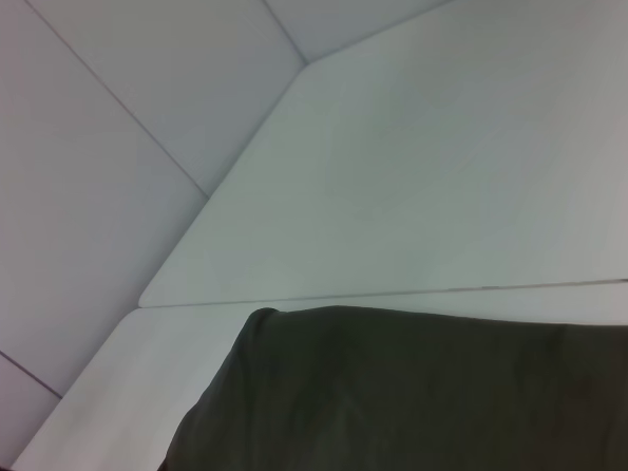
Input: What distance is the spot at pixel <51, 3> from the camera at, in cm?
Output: 92.8 cm.
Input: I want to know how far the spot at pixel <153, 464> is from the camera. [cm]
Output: 63.5 cm.
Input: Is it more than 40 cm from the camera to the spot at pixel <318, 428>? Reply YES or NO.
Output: YES.
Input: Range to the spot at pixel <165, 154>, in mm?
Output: 1035 mm.
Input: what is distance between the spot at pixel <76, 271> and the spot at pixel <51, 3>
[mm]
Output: 387 mm.
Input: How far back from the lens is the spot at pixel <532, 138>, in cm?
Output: 62.3 cm.
